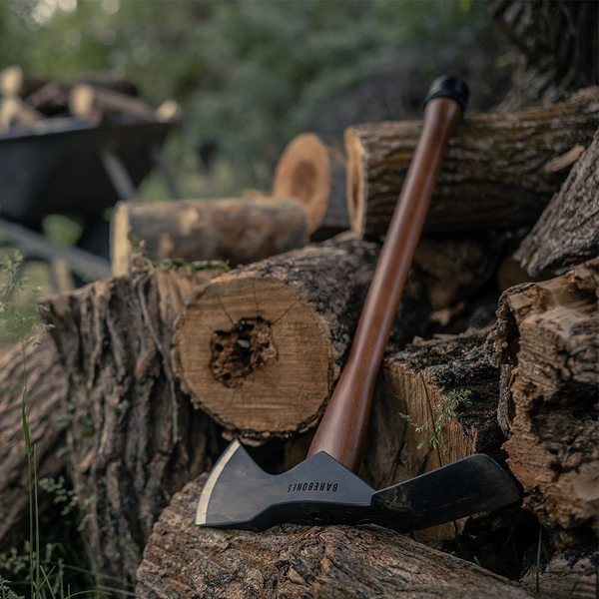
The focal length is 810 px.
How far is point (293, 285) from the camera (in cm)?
75.8
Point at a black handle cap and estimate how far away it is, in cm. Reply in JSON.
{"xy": [448, 90], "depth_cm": 91.3}
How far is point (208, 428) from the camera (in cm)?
85.7
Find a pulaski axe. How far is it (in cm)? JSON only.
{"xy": [355, 392], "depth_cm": 70.9}
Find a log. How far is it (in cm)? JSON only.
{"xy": [300, 562], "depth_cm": 61.7}
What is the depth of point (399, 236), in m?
0.811
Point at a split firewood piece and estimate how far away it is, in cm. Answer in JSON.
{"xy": [128, 407], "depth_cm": 84.0}
